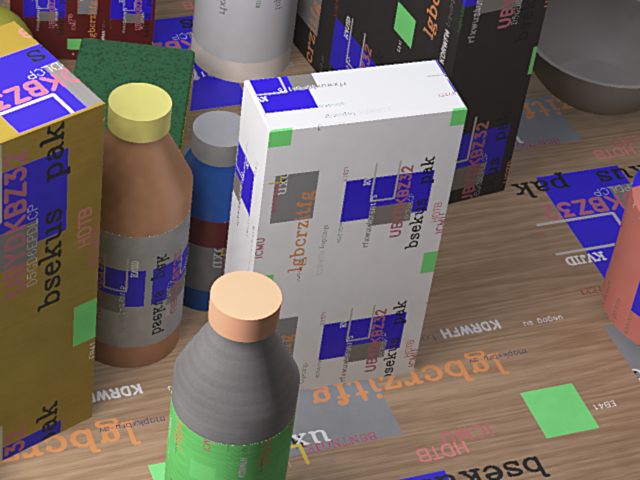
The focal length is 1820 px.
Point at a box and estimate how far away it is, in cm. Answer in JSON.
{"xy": [346, 209], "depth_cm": 86.4}
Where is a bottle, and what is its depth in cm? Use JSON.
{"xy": [141, 230], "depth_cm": 87.9}
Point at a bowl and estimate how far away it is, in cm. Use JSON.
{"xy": [592, 54], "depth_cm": 119.2}
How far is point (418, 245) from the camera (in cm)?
89.7
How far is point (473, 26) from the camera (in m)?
0.98
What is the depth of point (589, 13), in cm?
119.0
